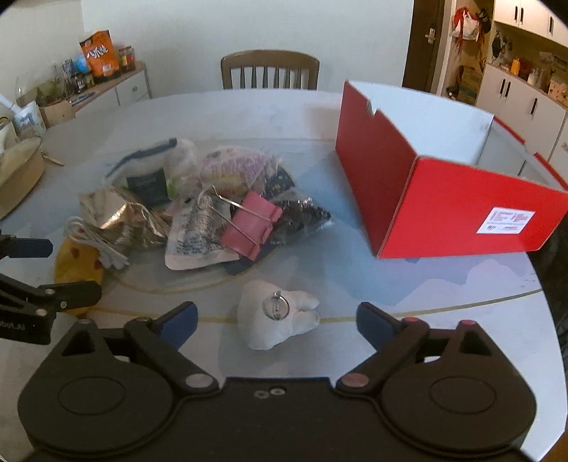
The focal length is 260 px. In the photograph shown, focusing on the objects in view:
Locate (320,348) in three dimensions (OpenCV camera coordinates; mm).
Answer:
(30, 74, 180)

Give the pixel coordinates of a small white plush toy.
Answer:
(277,316)

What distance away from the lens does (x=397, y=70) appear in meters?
0.921

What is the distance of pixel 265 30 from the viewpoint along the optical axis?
861mm

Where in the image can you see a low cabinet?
(117,89)

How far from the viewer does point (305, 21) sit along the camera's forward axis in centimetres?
82.0

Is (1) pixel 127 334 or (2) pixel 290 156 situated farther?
(2) pixel 290 156

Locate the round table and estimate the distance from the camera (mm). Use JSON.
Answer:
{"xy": [249, 107], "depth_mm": 471}

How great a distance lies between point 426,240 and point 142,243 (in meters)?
0.264

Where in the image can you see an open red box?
(462, 213)

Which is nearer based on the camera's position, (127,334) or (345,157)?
(127,334)

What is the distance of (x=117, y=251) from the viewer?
22.4cm

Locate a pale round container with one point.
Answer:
(18, 167)

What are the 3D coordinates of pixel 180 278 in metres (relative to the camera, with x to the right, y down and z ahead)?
(-0.085, 0.029, 0.218)

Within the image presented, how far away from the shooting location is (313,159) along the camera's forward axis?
0.333m

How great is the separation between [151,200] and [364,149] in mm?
222

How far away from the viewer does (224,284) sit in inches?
8.46

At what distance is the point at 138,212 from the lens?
23.2cm

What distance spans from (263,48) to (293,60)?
0.158 metres

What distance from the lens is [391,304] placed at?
20.2 centimetres

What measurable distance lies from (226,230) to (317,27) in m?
1.110

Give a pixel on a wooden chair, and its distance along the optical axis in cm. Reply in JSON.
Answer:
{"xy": [270, 71], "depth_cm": 103.8}

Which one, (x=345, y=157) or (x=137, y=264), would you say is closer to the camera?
(x=137, y=264)
